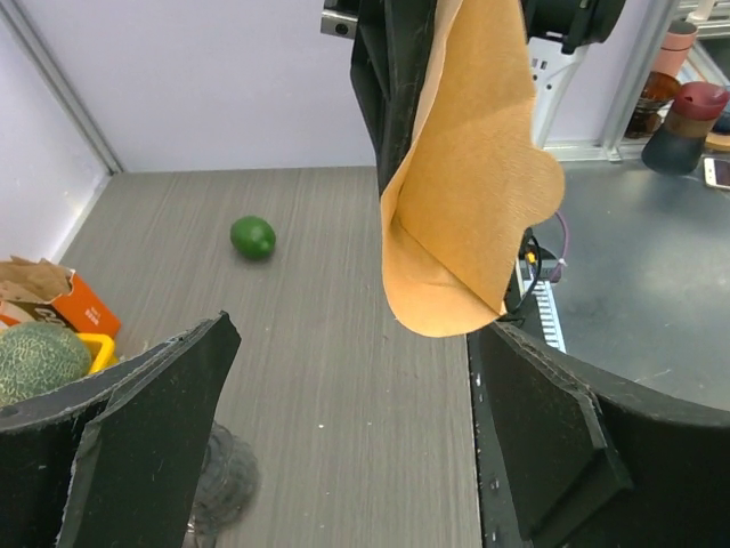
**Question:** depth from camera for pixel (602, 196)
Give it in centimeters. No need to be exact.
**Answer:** 77 centimeters

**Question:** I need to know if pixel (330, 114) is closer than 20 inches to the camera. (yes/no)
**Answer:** No

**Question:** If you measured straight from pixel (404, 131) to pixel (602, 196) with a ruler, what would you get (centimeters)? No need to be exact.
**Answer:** 74 centimeters

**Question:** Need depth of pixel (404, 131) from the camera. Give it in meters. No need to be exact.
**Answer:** 0.16 meters

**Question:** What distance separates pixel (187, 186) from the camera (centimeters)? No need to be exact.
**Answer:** 89 centimeters

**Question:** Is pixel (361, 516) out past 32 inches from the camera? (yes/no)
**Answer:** No

